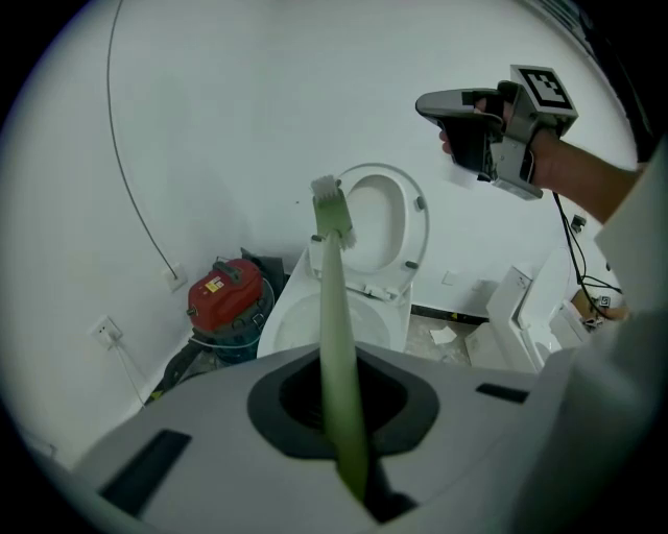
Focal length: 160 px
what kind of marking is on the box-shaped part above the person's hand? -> it has a black and white square pattern, like a fiducial marker.
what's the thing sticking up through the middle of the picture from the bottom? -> it's a green brush with pale bristles at its tip.
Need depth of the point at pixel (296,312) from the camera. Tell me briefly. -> 47.9cm.
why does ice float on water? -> ice is less dense than liquid water because its molecules spread out as it freezes.
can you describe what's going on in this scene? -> a green brush is held up in front of a white toilet with its lid raised, in a room with plain white walls. a red and dark machine stands to the left, and a person's arm with a handheld device reaches in from the right.
